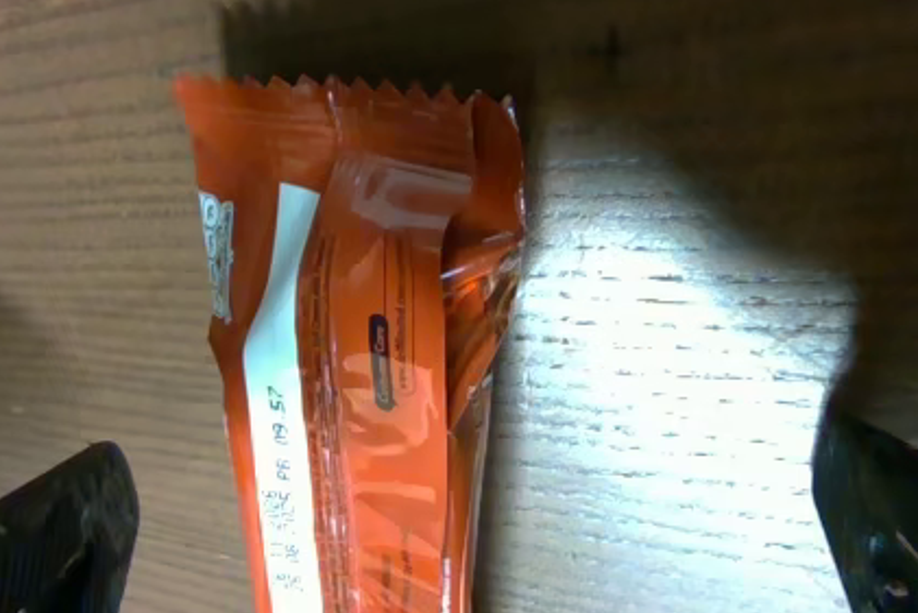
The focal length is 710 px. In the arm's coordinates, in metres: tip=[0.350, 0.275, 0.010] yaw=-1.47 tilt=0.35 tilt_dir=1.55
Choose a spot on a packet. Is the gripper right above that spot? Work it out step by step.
Packet: at (360, 179)
Going straight down, the gripper lands at: (458, 492)
Offset right in the picture ≈ -0.013 m
Offset up in the picture ≈ 0.042 m
Picture right, in the arm's axes = (cos(yaw), sin(yaw)) = (cos(-1.47), sin(-1.47)) = (0.101, -0.995)
Picture up, in the arm's axes = (-sin(yaw), cos(yaw)) = (0.995, 0.101)
Move = offset right × picture right + offset up × picture up = -0.013 × (0.101, -0.995) + 0.042 × (0.995, 0.101) = (0.040, 0.017) m
New position = tip + move = (0.350, 0.275) + (0.040, 0.017) = (0.390, 0.292) m
Distance to move = √(0.040² + 0.017²) = 0.043 m
Lined up (within 0.02 m)? 0.043 ≥ 0.02, so no
